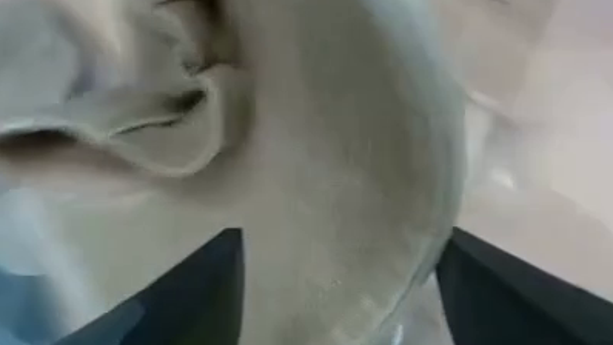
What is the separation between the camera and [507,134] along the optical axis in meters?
0.208

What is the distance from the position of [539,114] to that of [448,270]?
0.423 ft

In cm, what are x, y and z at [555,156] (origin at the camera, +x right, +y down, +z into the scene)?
(10.1, -0.7, 20.1)

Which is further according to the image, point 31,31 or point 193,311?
point 31,31

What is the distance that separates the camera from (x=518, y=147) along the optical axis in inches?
8.17

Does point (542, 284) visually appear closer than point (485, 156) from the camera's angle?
Yes

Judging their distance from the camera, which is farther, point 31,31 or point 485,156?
point 31,31

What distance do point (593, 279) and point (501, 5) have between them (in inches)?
4.66

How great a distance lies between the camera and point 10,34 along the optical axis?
1.286ft

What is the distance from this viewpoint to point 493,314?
0.081m

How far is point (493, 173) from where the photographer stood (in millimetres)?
215

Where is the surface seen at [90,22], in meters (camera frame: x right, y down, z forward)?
(-0.148, -0.103, 0.338)

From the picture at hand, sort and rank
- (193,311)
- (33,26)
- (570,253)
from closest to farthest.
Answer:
(193,311) < (570,253) < (33,26)

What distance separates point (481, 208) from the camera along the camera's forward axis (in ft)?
0.730

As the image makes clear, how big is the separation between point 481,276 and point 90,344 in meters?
0.061

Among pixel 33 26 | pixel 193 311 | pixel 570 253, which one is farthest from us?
pixel 33 26

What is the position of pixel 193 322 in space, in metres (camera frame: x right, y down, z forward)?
(-0.016, 0.021, 0.069)

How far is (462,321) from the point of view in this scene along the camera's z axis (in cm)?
9.2

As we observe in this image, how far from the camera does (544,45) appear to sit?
0.637 feet

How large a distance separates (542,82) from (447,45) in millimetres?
42

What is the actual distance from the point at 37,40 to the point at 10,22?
0.132 ft

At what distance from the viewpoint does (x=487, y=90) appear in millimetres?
209

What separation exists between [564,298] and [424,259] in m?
0.039
